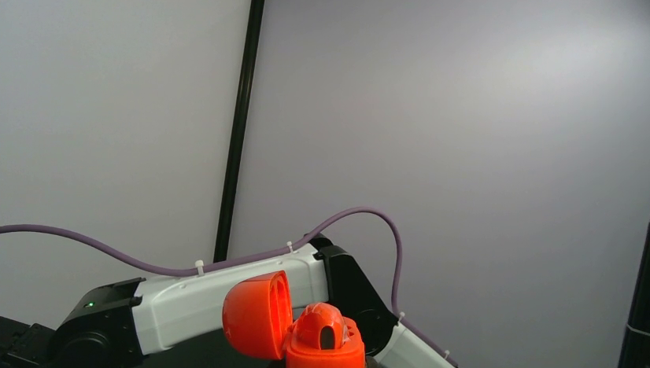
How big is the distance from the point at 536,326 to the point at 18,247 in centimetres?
103.6

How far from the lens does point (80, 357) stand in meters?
0.267

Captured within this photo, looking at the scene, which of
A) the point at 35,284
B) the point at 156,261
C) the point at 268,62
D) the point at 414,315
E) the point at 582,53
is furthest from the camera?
the point at 268,62

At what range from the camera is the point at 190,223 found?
0.981 metres

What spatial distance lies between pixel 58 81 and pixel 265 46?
57.8 cm

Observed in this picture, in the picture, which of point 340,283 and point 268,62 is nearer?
point 340,283

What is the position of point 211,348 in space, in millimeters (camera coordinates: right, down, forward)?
(-243, 352, 722)

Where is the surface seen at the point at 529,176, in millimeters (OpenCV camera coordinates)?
(442, -16, 737)

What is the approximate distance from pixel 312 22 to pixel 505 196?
2.278 feet

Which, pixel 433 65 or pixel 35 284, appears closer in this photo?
pixel 35 284

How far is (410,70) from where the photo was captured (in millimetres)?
855

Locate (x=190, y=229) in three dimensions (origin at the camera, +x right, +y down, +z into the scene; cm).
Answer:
(-38.9, 13.1, 98.9)

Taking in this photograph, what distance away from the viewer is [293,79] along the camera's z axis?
1004 mm

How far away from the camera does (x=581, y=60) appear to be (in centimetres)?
70.0

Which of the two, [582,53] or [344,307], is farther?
[582,53]

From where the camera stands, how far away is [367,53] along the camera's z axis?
0.905 meters

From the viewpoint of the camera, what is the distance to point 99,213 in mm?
736

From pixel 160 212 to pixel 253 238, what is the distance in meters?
0.287

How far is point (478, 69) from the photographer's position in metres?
0.786

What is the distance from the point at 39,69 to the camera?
23.35 inches

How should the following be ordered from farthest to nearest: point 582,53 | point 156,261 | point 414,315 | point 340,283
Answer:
point 156,261 → point 414,315 → point 582,53 → point 340,283

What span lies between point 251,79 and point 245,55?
0.073m

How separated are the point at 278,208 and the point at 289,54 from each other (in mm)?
457
